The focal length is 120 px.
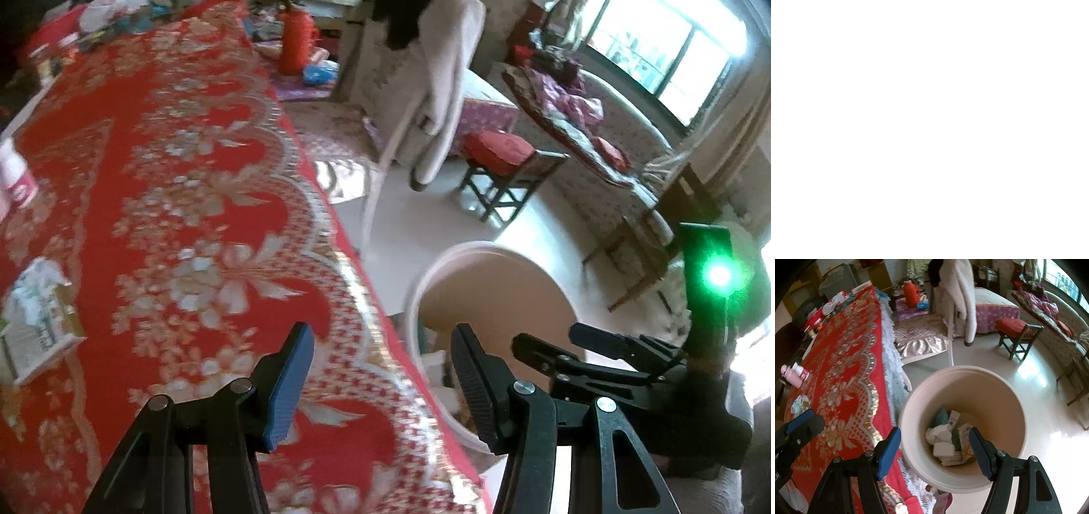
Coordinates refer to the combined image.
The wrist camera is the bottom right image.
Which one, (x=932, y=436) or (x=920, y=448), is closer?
(x=920, y=448)

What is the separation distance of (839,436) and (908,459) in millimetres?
152

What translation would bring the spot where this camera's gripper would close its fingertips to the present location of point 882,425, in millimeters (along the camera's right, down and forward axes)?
(-91, 13, 71)

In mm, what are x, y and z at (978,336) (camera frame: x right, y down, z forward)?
(554, -758, 1278)

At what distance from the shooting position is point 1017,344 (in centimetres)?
87.4

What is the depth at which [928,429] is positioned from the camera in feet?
1.230

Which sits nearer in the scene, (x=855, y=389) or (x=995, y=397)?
(x=855, y=389)

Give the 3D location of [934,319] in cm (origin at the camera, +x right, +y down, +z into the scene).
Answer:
(0.9, -60.3, 77.9)

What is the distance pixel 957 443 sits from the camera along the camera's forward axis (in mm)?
373

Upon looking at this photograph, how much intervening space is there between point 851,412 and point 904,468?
15.2 centimetres

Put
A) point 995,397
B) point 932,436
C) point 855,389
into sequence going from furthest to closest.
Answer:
point 932,436
point 995,397
point 855,389

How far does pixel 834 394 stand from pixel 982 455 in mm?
332

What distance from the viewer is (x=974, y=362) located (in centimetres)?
112.4

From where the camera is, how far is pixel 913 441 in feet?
0.860

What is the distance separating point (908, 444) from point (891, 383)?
16.4cm

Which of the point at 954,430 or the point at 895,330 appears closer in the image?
the point at 954,430

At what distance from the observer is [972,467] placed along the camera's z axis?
31.4cm

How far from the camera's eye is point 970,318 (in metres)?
0.502

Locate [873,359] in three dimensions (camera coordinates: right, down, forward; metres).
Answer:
(-0.148, -0.096, 0.266)

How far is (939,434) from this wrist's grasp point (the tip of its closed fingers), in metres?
0.236

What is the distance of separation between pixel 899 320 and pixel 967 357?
0.774m

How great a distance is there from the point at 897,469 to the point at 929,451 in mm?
193

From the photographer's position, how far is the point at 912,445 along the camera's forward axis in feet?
0.811

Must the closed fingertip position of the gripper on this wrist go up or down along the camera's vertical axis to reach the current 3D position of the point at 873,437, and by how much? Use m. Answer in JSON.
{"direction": "down", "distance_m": 0.030}

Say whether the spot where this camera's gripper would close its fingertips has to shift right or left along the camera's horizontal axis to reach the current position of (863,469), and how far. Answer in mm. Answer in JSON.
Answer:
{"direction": "left", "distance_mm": 44}

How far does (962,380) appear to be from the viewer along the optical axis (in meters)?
0.291

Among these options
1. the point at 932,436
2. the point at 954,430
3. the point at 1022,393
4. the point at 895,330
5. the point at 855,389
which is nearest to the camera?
the point at 855,389
